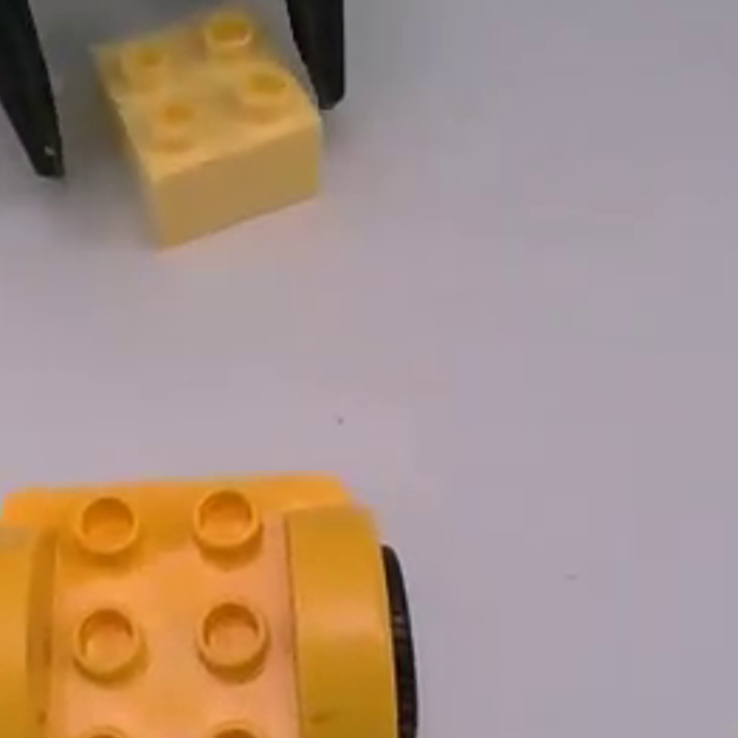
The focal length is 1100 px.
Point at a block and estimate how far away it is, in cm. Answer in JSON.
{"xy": [218, 119], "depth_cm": 19.2}
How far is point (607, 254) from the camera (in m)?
0.194
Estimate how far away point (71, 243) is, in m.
0.205
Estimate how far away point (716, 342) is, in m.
0.183
